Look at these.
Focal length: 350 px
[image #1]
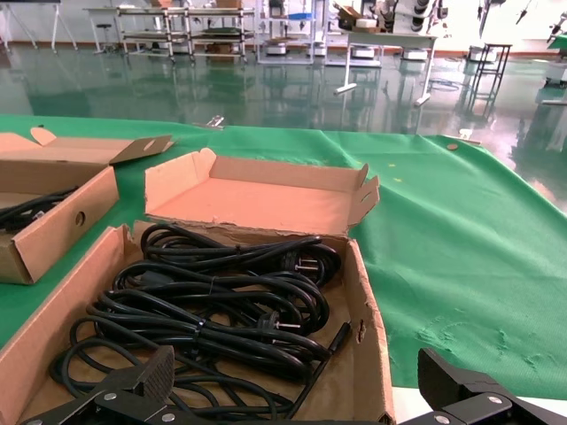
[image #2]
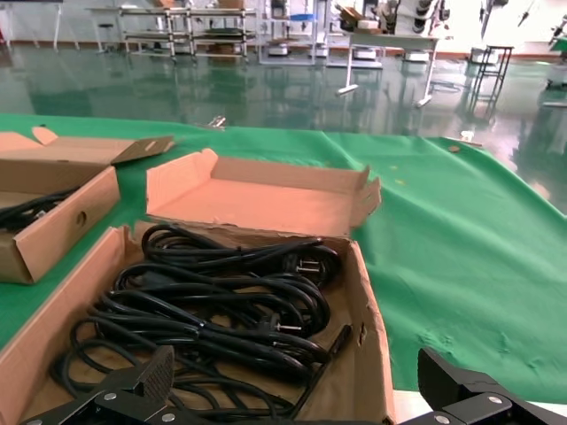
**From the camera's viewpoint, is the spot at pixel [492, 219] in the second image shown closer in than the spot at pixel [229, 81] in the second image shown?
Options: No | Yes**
Yes

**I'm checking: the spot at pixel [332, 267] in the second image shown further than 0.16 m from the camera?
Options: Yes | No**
Yes

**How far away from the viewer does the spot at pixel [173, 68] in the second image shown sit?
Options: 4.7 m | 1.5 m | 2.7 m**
4.7 m

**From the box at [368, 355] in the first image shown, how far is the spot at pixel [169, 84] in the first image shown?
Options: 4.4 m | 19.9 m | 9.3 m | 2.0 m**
4.4 m

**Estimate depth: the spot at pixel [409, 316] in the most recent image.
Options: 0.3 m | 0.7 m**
0.3 m

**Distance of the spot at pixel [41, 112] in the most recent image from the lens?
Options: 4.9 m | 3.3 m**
3.3 m

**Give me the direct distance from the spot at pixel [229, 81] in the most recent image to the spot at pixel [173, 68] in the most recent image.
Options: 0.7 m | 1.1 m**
1.1 m

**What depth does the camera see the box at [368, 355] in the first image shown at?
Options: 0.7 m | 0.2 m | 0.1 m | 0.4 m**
0.2 m

